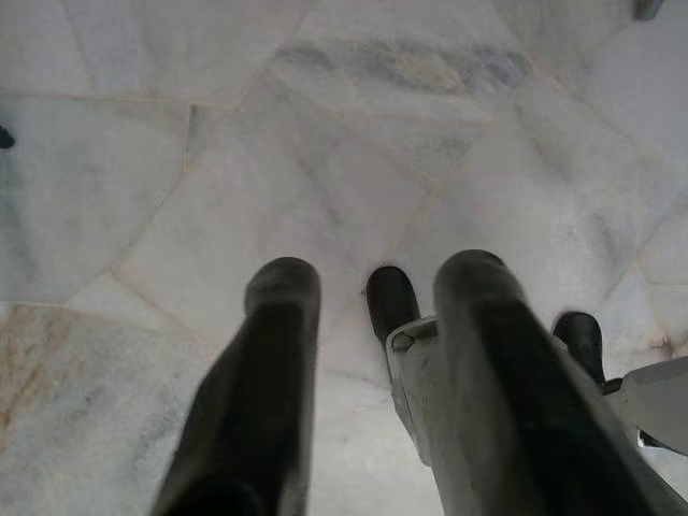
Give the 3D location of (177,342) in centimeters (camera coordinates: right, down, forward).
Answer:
(-24.2, 12.1, 62.5)

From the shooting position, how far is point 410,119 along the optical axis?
2.091ft

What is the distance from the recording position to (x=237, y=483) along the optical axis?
66mm

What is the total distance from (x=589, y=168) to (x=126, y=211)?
0.680 metres

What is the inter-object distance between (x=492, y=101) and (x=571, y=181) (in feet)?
0.538

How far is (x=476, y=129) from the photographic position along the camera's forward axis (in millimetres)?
638

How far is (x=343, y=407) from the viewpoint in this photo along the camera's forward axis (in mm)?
622

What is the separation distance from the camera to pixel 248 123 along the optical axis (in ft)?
2.089

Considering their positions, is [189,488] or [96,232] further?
[96,232]

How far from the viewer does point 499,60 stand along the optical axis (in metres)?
0.642

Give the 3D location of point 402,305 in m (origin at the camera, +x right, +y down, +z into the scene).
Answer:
(0.075, 0.065, 0.590)

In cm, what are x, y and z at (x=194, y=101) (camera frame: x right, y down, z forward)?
(-22.4, -22.9, 63.9)

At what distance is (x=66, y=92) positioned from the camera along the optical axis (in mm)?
641

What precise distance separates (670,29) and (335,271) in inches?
24.23

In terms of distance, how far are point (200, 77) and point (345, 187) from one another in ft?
0.879

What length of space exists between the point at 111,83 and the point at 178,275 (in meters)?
0.303

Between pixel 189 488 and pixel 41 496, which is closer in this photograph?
pixel 189 488

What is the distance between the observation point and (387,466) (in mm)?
621

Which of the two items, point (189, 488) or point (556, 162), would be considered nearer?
point (189, 488)

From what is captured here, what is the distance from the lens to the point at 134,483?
61.6cm

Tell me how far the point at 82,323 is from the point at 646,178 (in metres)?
0.849
